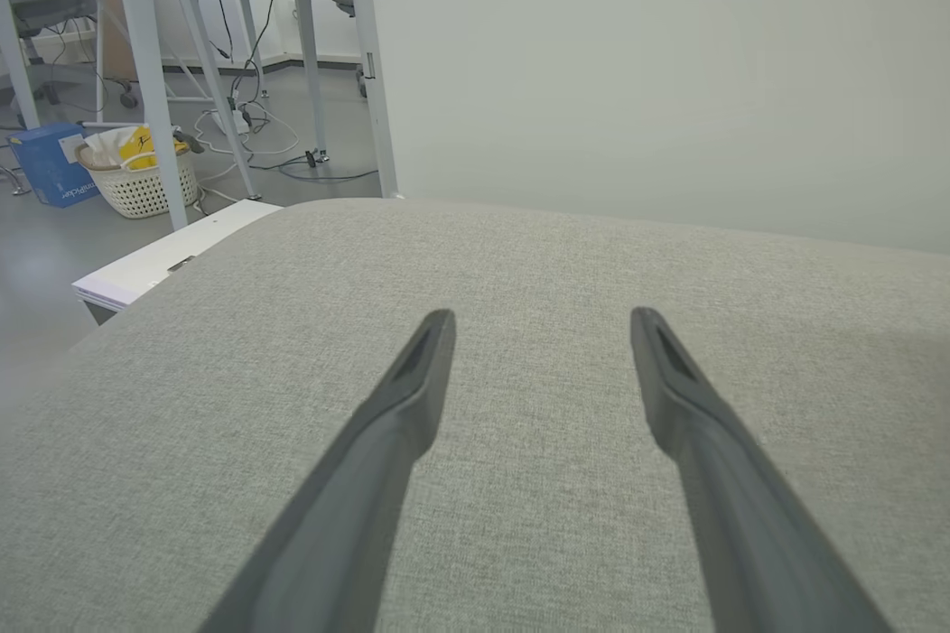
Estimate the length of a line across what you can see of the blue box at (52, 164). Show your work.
Physical span ≈ 21.4 cm
Opposite edges: (42, 127), (64, 206)
Apparent span = √((64 - 42)² + (206 - 127)²) = 82 px
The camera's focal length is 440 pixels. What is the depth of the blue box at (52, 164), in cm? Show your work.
Depth = focal length · physical span / apparent span = 440 · 21.4 / 82 = 114.8 cm
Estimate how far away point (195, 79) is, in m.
2.294
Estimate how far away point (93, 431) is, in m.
0.216
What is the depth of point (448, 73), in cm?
61.0
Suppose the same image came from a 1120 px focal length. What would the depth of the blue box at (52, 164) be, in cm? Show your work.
Depth = focal length · physical span / apparent span = 1120 · 21.4 / 82 = 292.3 cm
